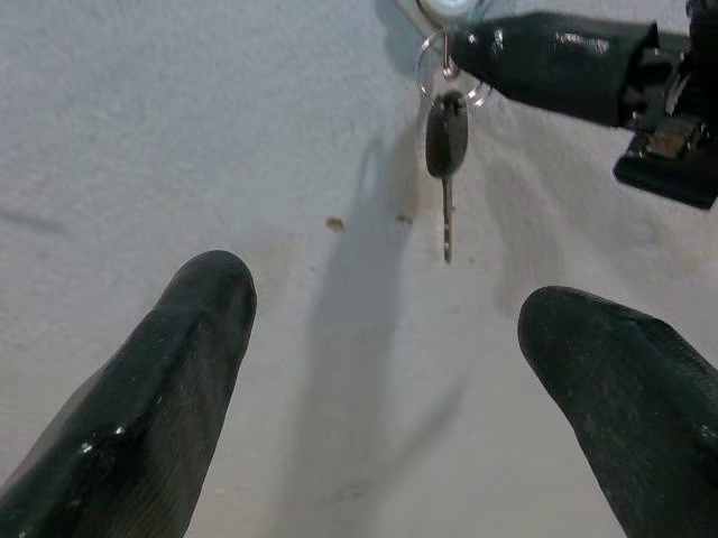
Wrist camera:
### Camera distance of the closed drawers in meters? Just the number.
not in view

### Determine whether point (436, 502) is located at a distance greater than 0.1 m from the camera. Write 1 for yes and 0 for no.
1

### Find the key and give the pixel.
(445, 140)

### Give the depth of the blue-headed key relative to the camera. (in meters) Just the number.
not in this picture

